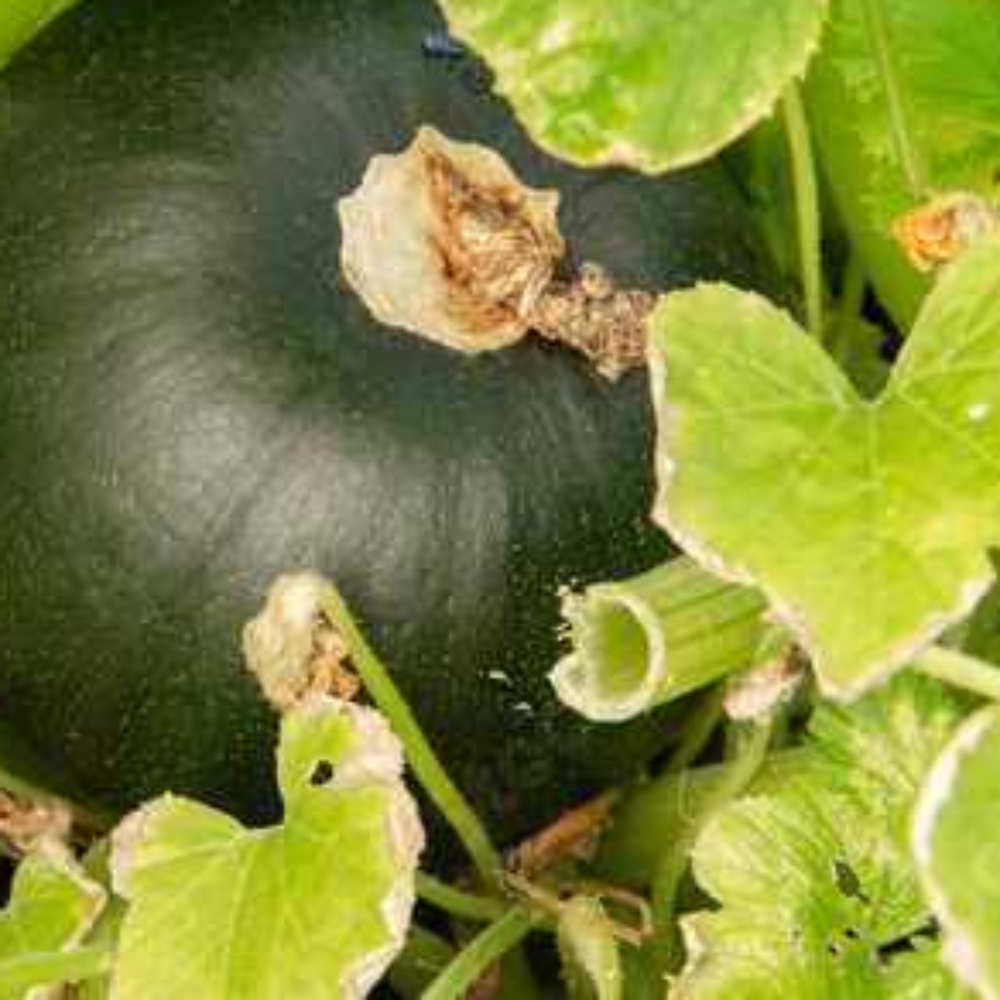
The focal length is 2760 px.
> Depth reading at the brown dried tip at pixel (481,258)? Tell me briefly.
The camera is 23.4in from the brown dried tip at pixel (481,258).
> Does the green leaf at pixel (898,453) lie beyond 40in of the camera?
no
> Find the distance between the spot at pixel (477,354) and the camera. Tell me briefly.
That's 23.7in.
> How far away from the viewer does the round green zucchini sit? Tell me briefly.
Around 23.3in.
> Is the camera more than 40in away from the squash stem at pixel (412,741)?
no
